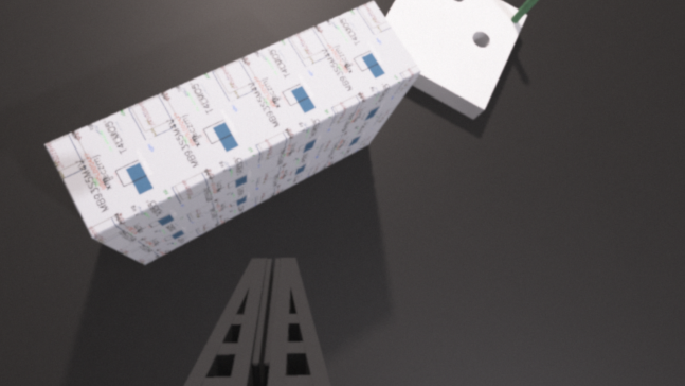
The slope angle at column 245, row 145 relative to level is 0°.
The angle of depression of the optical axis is 71°.
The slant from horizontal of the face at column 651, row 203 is 0°.
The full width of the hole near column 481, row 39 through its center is 2.0 centimeters.
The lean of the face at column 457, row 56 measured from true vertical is 90°.
